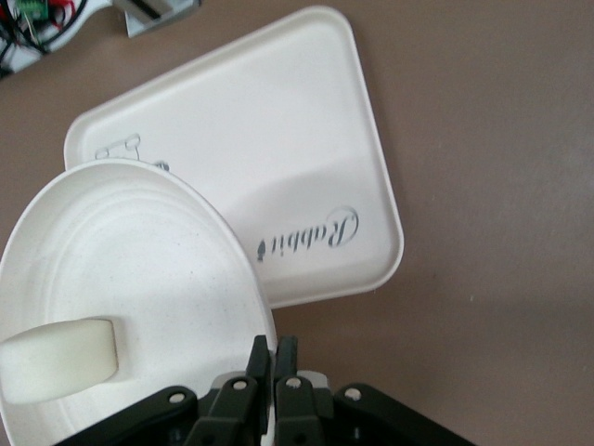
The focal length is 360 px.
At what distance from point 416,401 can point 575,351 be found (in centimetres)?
10.2

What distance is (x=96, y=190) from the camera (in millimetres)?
180

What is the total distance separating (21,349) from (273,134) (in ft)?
0.70

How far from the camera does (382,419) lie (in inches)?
3.81

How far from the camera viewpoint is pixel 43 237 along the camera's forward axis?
0.20 metres

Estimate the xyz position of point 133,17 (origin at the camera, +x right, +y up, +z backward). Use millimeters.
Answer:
(-154, 192, -329)

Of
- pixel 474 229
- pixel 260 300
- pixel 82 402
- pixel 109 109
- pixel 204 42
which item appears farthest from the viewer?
pixel 109 109

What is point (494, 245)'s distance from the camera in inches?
9.23

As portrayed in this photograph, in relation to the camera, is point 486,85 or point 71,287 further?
point 486,85

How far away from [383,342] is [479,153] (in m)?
0.15

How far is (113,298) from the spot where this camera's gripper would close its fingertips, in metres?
0.10

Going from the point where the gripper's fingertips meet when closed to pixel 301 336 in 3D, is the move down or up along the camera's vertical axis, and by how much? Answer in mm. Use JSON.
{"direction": "down", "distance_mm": 27}

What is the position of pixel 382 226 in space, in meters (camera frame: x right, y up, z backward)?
(0.060, -0.001, -0.258)

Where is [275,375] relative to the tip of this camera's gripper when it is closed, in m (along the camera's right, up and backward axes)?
(0.002, 0.006, 0.036)

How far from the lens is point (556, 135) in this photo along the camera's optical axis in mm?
226

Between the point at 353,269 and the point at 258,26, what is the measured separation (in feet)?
0.73

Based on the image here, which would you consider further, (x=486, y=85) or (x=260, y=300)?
(x=486, y=85)

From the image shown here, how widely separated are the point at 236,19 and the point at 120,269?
0.24 meters

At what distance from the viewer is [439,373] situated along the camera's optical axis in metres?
0.24

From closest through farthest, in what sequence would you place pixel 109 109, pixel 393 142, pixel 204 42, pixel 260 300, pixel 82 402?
1. pixel 260 300
2. pixel 82 402
3. pixel 393 142
4. pixel 204 42
5. pixel 109 109

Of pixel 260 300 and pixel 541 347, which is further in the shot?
pixel 541 347

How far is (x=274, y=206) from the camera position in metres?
0.29

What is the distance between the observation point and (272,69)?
297mm

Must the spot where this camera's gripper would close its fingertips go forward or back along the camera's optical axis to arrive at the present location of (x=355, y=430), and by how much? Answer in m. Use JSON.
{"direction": "back", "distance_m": 0.060}

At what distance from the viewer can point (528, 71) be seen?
0.23 meters

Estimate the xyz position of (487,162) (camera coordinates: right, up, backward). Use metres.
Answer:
(0.126, 0.042, -0.239)
